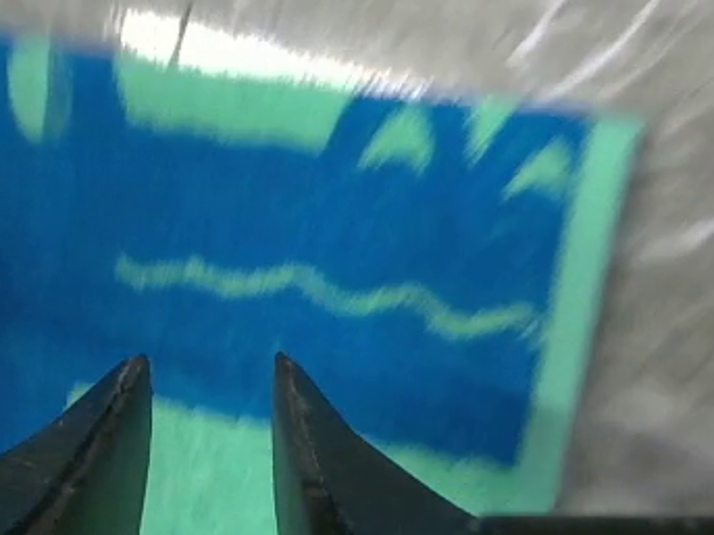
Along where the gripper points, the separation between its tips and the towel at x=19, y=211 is 3.6 inches.
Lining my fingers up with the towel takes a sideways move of 2.4 inches left.
